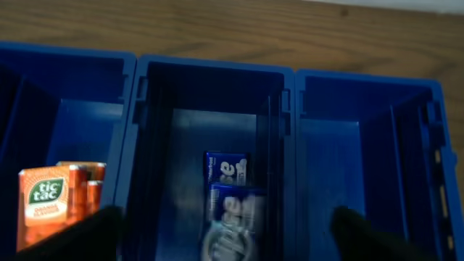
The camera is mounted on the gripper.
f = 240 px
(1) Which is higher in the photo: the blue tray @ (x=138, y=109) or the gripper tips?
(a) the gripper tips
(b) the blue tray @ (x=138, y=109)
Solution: (b)
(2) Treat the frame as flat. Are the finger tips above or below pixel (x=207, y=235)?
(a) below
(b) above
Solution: (b)
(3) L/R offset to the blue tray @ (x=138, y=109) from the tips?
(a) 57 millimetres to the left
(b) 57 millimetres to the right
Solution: (a)
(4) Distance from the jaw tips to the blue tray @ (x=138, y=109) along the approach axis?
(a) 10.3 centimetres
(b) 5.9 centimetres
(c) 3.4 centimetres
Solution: (b)
